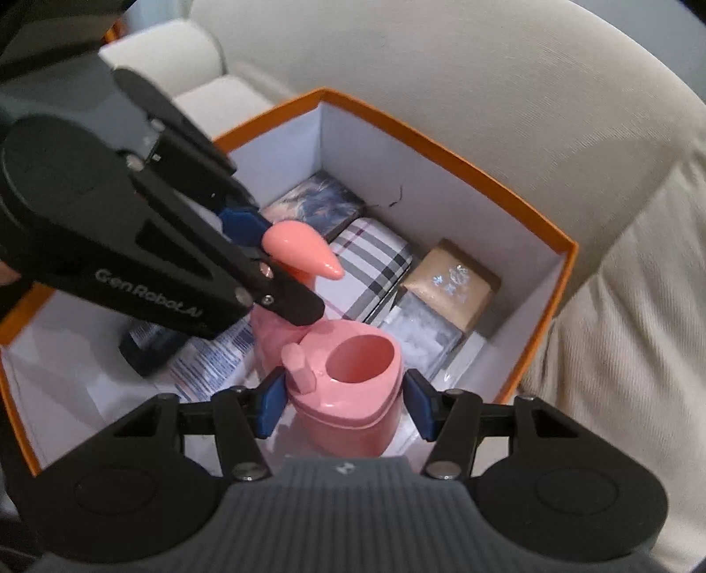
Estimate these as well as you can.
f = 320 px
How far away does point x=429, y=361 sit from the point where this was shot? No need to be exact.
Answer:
Point x=429, y=361 sits about 22 cm away.
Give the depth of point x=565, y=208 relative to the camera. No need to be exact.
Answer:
The camera is 26 cm from point x=565, y=208.
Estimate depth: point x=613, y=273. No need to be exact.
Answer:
The camera is 18 cm from point x=613, y=273.
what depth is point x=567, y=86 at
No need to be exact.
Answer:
It's roughly 21 cm from the lens.
